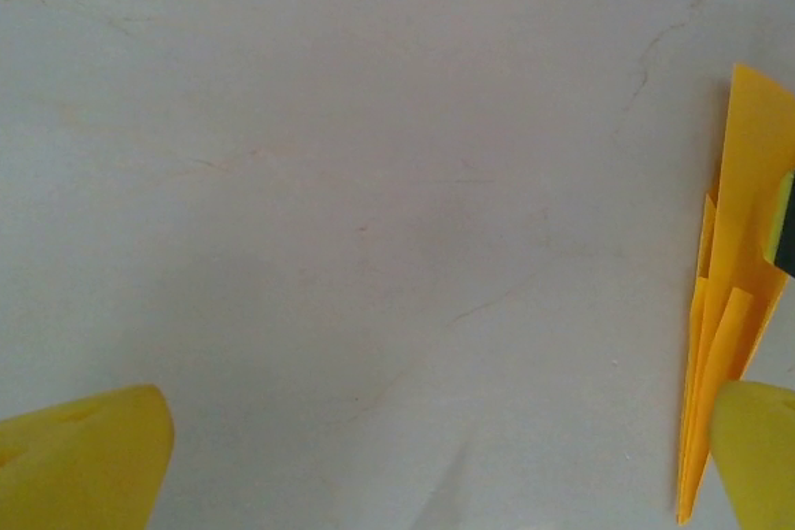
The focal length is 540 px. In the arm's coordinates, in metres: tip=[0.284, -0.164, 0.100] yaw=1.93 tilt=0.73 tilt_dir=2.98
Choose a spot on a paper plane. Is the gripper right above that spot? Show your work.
Paper plane: pixel (743, 293)
Going straight down, the gripper lands at: (330, 365)
Error right in the picture ≈ 0.179 m
Error up in the picture ≈ 0.021 m
Picture right, in the arm's axes = (cos(yaw), sin(yaw)) = (cos(1.93), sin(1.93)) = (-0.352, 0.936)
Picture up, in the arm's axes = (-sin(yaw), cos(yaw)) = (-0.936, -0.352)
Move = error right × picture right + error up × picture up = 0.179 × (-0.352, 0.936) + 0.021 × (-0.936, -0.352) = (-0.083, 0.160) m
Goal = tip + move = (0.284, -0.164) + (-0.083, 0.160) = (0.201, -0.004) m
Distance to move = √((-0.083)² + 0.160²) = 0.180 m
Lined up (within 0.02 m)? 0.180 ≥ 0.02, so no
